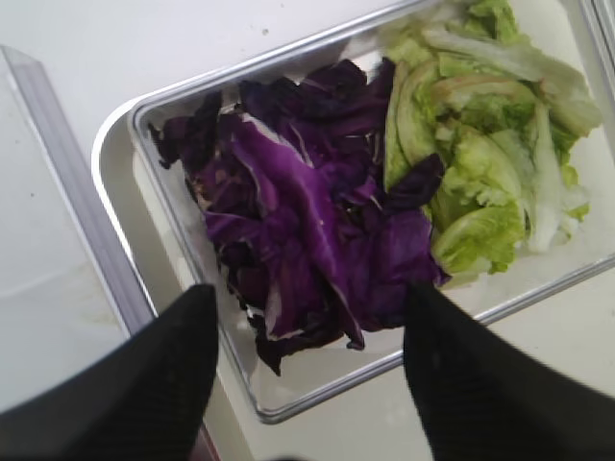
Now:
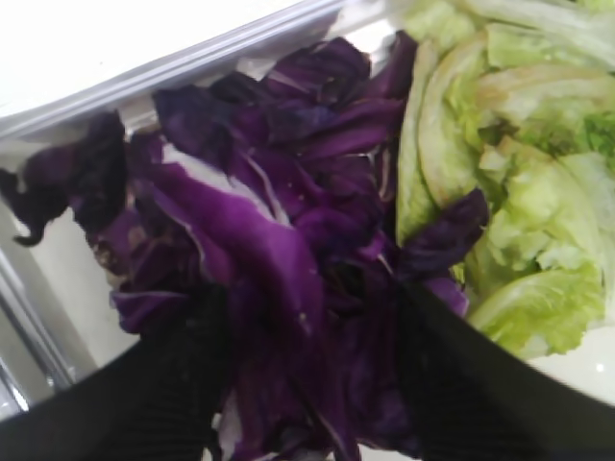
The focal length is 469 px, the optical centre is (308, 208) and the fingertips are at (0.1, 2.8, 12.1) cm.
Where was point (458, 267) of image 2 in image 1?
[427, 211]
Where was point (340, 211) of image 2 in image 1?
[346, 163]
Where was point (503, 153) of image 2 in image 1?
[449, 127]
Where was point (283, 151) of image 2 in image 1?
[312, 122]
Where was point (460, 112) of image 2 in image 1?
[423, 104]
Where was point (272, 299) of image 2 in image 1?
[302, 215]
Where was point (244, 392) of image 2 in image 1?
[284, 280]
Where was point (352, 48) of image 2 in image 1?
[354, 66]
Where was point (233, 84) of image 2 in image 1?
[282, 85]
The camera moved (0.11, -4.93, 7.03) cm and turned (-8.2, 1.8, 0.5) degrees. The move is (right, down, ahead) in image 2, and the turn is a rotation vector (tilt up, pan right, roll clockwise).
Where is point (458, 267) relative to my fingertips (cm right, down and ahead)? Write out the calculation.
Same point in image 1: (427, 211)
Lens distortion: small
With the camera's turn undone = (427, 211) rotated by (8.2, -1.8, -0.5) degrees = (412, 143)
Shift in y = 143 − 267 = -124 px
Pixels from centre = 143 − 208 = -65 px
Depth = (focal length × move down − pixels from centre × move ahead) / shift = (469 × (-4.93) − (-65) × 7.03) / (-124) = (-2312.17 − (-456.95)) / (-124) = -1855.22 / (-124) = 15.0 cm
Right of the camera = (x − centre x) × depth / focal length = (458 − 308) × 15.0 / 469 = 4.8 cm
Down from the camera = (y − centre y) × depth / focal length = (267 − 208) × 15.0 / 469 = 1.9 cm
Offset = (right, down, depth) − fingertips = (4.8, 1.9, 15.0) − (0.1, 2.8, 12.1) = (4.7, -0.9, 2.9) cm
Between the fingers? no
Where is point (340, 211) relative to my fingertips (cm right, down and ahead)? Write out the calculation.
Same point in image 1: (346, 163)
Lens distortion: small
With the camera's turn undone = (346, 163) rotated by (8.2, -1.8, -0.5) degrees = (331, 94)
Shift in y = 94 − 211 = -117 px
Pixels from centre = 94 − 208 = -114 px
Depth = (focal length × move down − pixels from centre × move ahead) / shift = (469 × (-4.93) − (-114) × 7.03) / (-117) = (-2312.17 − (-801.42)) / (-117) = -1510.75 / (-117) = 12.9 cm
Right of the camera = (x − centre x) × depth / focal length = (340 − 308) × 12.9 / 469 = 0.9 cm
Down from the camera = (y − centre y) × depth / focal length = (211 − 208) × 12.9 / 469 = 0.1 cm
Offset = (right, down, depth) − fingertips = (0.9, 0.1, 12.9) − (0.1, 2.8, 12.1) = (0.8, -2.7, 0.8) cm
Between the fingers? no
